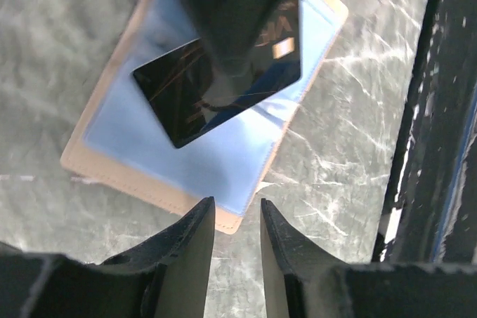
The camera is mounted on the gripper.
How far away is the black card at pixel <195, 96> from the hand's fingertips, in cm?
6.4 centimetres.
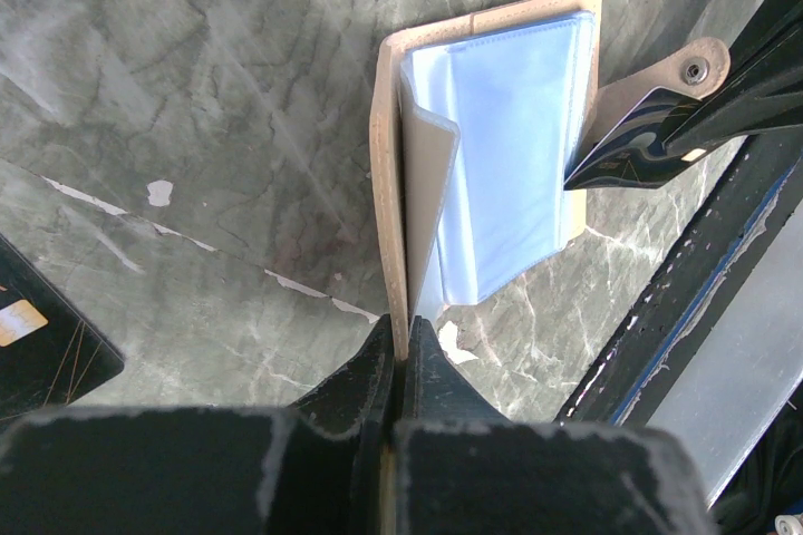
How far away is the black card at pixel <38, 357> from the hand's fingertips, in cm?
9.9 centimetres.
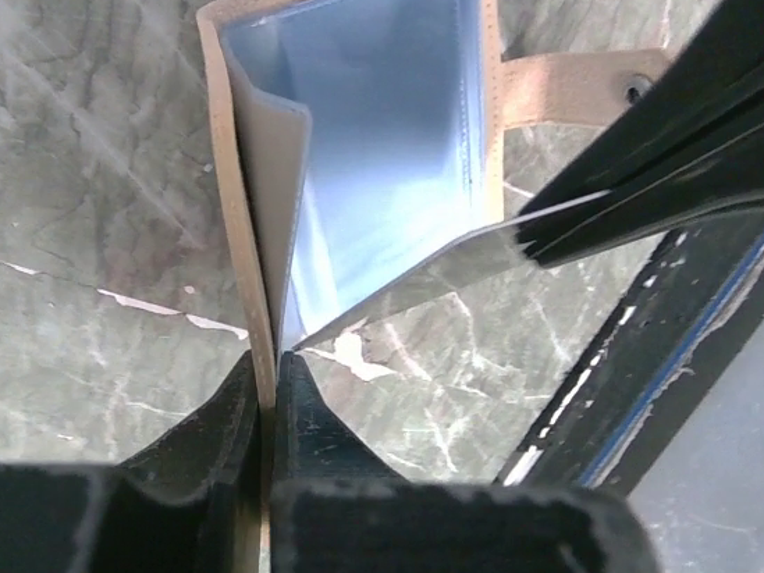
How far away is the tan card holder at pixel <366, 95> from the hand's fingertips, in cm?
8.0 centimetres.
